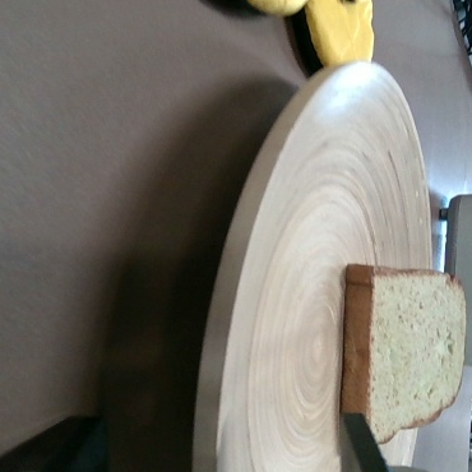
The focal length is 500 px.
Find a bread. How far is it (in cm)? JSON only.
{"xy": [403, 315], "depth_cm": 32.3}
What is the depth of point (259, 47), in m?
0.232
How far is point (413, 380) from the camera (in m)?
0.335
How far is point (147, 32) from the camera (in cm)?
16.5
